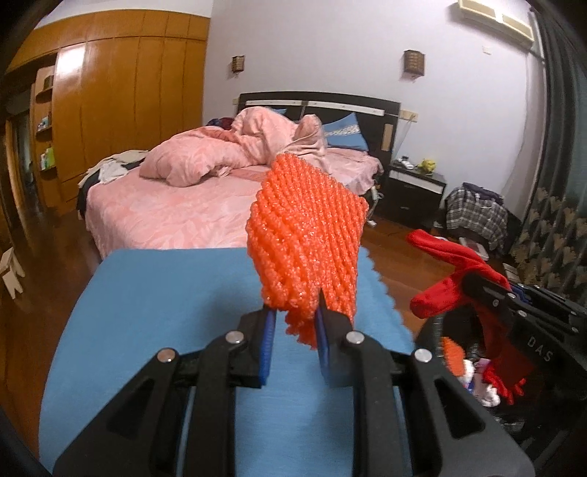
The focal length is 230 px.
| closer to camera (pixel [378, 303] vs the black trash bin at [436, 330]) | black trash bin at [436, 330] |
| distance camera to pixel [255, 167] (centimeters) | 119 |
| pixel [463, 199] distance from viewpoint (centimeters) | 147 |
